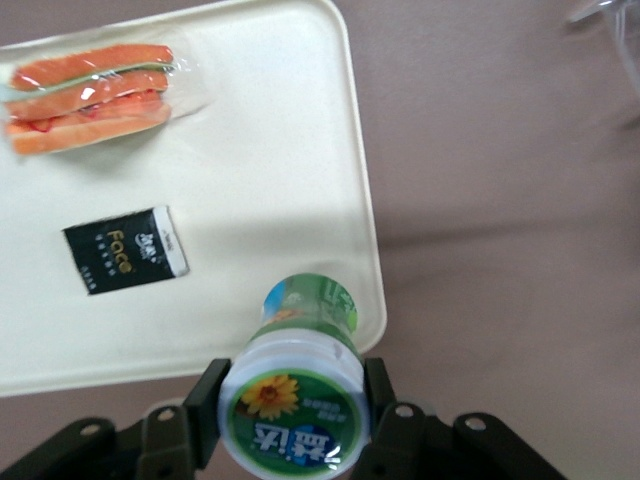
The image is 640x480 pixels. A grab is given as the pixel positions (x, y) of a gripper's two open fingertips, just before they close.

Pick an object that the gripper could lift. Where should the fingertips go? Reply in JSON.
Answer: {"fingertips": [[116, 199], [149, 291]]}

